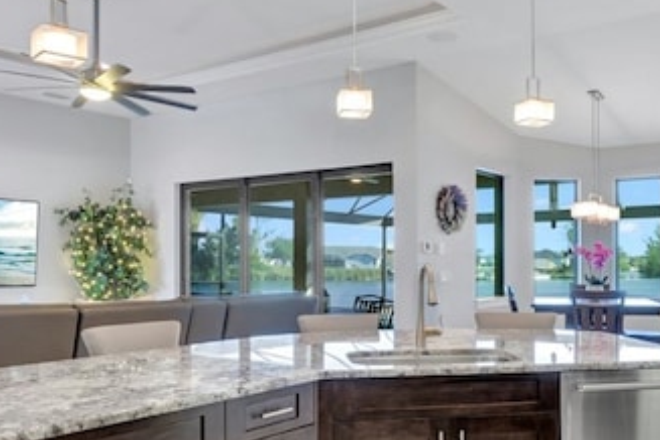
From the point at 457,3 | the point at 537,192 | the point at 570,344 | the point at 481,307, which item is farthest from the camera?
the point at 537,192

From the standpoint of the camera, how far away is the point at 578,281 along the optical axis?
26.8 ft

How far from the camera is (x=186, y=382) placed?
2.08m

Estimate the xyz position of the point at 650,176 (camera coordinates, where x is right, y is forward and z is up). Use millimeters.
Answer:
(4319, 7957, 589)

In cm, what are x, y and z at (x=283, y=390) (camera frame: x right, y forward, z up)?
(-15, 220, -60)

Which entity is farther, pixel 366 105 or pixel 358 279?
pixel 358 279

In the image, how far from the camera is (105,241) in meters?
8.13

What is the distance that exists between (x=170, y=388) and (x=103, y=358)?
0.78 metres

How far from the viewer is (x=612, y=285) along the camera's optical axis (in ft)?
26.3

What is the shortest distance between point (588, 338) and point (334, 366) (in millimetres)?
1514

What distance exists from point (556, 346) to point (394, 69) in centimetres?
404

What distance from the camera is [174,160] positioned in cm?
856

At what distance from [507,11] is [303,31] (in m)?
1.90

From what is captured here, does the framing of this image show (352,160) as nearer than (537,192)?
Yes

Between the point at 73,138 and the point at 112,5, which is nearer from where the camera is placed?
the point at 112,5

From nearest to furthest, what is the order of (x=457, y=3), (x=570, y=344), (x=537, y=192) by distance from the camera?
(x=570, y=344) < (x=457, y=3) < (x=537, y=192)

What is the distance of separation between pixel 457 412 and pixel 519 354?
0.45 meters

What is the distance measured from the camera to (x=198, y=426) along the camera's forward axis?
1.95 metres

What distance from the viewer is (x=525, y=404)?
91.9 inches

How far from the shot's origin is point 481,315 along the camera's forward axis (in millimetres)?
3724

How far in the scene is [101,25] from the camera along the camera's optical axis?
596cm

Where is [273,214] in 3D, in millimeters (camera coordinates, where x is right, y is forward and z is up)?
(-619, 7601, 35)

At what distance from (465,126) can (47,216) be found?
5200 mm
